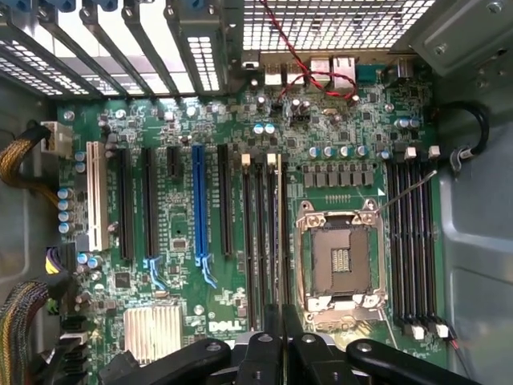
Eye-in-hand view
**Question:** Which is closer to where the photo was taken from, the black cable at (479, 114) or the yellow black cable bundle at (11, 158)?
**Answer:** the yellow black cable bundle

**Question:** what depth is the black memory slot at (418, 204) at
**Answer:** 271 millimeters

